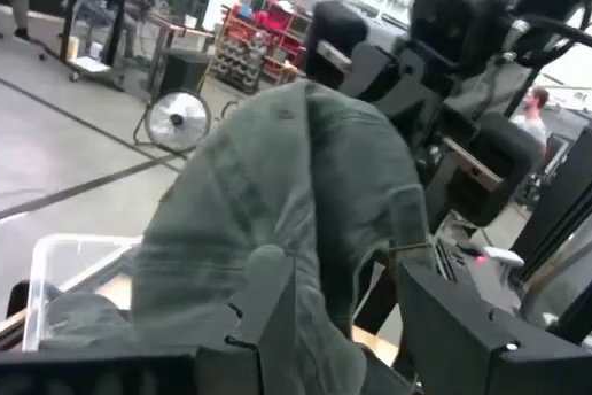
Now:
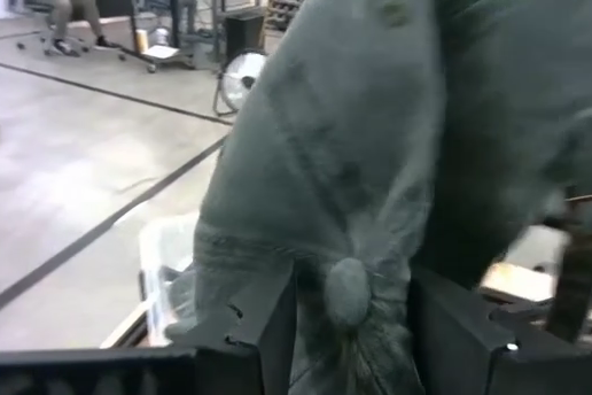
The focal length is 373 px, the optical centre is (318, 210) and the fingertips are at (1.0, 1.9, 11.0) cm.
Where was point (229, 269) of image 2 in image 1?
[164, 276]
